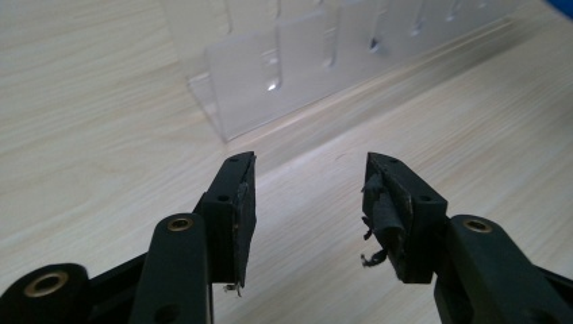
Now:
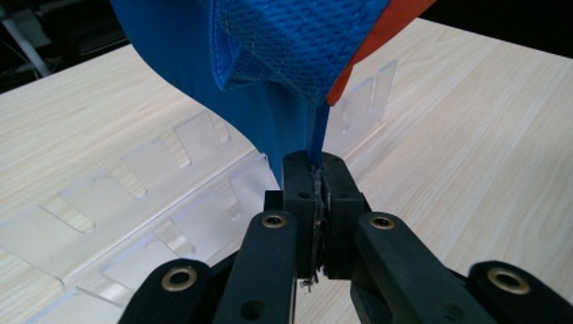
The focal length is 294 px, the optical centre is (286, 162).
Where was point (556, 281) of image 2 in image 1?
out of view
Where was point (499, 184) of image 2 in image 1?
out of view
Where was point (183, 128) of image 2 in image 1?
out of view
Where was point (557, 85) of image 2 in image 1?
out of view
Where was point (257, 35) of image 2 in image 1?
moved
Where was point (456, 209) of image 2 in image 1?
out of view
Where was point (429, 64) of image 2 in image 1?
out of view
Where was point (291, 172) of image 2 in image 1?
on the gripper
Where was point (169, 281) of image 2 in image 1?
on the gripper
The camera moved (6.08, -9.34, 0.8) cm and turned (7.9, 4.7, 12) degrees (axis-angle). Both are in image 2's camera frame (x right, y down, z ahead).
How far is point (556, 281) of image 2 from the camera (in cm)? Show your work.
In image 1: out of view, so can't triangulate
Estimated depth ≈ 19.1 cm
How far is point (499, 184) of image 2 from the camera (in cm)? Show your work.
In image 1: out of view, so can't triangulate
Estimated depth ≈ 24.4 cm
